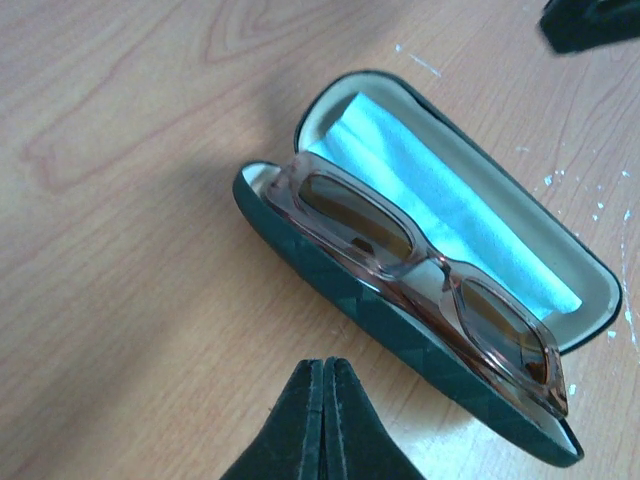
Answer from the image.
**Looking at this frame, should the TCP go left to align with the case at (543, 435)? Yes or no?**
no

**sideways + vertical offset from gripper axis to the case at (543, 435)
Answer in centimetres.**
7.4 right; 4.2 down

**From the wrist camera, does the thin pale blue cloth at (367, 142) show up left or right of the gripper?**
right

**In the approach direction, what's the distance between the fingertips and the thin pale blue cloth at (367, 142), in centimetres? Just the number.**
9.5

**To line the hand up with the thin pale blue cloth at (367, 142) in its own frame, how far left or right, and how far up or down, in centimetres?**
1.9 right; 4.0 up

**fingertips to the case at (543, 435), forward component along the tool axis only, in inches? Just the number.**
0.8

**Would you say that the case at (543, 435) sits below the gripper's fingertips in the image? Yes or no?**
yes

